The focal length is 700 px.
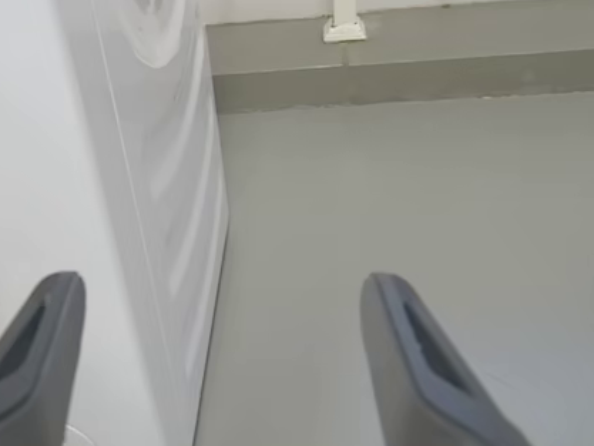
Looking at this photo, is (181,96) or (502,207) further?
(502,207)

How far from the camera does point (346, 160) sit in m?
0.984

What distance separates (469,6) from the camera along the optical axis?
1234 millimetres

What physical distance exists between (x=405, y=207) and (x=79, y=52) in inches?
23.75

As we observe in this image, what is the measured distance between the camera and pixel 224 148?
40.57 inches

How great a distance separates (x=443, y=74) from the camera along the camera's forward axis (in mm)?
1087

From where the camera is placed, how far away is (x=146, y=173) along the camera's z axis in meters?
0.467

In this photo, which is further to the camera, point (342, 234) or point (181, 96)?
point (342, 234)

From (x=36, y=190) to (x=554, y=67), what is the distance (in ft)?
2.981

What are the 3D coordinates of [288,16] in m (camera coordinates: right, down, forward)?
(-0.016, -0.350, 1.171)

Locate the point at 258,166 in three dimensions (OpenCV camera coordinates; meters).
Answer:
(-0.057, -0.082, 0.993)

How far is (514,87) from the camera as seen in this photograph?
1103 mm

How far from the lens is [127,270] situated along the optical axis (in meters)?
0.416

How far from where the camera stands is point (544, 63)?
1.082 m

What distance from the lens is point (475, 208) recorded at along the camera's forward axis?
87.7 cm

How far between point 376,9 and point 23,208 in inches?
38.55

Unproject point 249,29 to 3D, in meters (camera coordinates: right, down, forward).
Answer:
(-0.082, -0.335, 1.186)

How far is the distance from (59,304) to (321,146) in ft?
3.098

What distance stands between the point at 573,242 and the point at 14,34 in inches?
26.32

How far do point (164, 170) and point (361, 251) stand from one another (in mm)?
355
